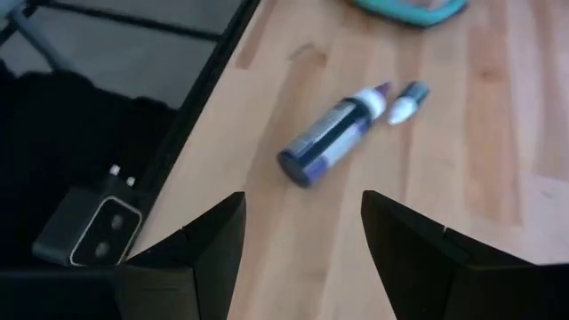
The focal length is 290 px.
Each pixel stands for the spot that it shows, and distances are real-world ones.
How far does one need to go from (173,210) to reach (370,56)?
9.28 inches

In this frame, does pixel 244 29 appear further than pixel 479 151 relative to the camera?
Yes

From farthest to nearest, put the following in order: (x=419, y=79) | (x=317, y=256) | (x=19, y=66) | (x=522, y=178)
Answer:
(x=19, y=66) → (x=419, y=79) → (x=522, y=178) → (x=317, y=256)

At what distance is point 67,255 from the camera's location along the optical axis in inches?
6.20

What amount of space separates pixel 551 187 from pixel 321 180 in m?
0.181

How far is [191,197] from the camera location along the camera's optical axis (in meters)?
0.227

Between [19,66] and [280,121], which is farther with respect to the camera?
[19,66]

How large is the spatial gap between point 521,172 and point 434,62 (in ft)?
0.420

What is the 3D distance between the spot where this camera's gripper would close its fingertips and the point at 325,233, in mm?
111

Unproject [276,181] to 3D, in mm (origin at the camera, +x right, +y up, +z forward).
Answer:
(-5, -19, 232)

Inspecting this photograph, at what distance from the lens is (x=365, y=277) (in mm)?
198

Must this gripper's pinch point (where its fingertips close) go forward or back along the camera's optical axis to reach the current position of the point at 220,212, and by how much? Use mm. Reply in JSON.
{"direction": "back", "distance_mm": 24}

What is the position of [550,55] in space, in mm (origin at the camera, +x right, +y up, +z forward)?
(269, 103, 288)

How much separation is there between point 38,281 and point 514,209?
276 millimetres

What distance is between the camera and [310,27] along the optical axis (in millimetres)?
315

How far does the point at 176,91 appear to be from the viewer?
0.283 metres

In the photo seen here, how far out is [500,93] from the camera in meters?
0.268

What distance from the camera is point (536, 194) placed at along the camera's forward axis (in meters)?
0.222

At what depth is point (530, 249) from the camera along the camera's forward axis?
20.4cm

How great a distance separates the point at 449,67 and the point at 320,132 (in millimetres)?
171

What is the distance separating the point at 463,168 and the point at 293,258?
155 millimetres

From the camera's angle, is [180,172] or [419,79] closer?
[180,172]

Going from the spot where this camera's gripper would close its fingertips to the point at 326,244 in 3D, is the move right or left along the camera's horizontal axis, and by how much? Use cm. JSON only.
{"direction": "right", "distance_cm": 2.1}

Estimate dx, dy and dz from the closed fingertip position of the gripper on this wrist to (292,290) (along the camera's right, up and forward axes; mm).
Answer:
(-4, -71, 86)

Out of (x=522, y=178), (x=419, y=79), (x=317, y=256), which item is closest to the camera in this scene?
(x=317, y=256)

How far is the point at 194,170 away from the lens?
23.8cm

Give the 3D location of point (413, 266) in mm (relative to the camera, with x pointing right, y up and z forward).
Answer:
(33, -27, 73)
